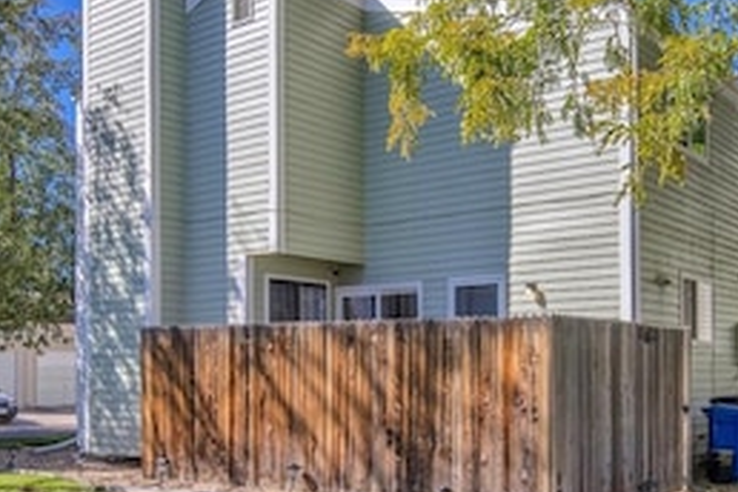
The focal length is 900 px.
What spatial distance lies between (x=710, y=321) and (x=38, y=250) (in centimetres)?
969

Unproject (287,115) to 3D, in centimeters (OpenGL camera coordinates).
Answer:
(-95, 152, -1099)

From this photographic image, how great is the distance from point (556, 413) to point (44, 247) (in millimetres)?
9624

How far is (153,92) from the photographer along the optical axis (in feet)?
39.0

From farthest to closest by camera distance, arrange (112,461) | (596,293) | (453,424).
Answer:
(112,461)
(596,293)
(453,424)

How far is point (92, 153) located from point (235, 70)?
2446mm

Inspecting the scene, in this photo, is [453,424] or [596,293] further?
[596,293]

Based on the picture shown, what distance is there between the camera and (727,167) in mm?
12109

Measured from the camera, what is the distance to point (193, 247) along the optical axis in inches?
466

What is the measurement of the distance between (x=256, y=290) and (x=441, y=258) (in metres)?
2.32

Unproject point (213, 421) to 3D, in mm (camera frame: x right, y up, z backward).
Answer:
(-1545, -1776, -9035)

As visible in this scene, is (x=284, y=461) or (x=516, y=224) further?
(x=516, y=224)

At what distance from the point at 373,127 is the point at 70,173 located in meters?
5.54

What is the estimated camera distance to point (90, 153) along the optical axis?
1251 cm

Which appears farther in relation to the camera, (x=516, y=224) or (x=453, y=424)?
(x=516, y=224)

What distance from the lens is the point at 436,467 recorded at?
7407 millimetres

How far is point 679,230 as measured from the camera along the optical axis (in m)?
10.5

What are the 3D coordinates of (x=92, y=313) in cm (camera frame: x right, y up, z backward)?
(-366, -93, -1228)

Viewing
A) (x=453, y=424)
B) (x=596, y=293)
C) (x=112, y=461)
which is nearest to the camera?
(x=453, y=424)

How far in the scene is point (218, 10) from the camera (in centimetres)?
1181

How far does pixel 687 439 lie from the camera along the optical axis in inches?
344

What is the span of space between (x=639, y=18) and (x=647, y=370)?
11.6ft

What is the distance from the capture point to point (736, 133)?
494 inches
